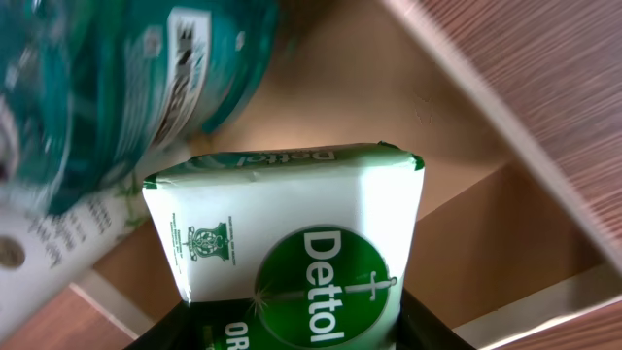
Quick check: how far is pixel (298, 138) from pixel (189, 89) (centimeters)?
9.6
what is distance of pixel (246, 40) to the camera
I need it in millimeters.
145
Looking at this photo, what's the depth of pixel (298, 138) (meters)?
0.203
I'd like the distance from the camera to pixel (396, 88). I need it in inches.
7.0
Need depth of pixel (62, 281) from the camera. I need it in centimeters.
12.6
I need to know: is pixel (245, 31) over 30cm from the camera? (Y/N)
N.
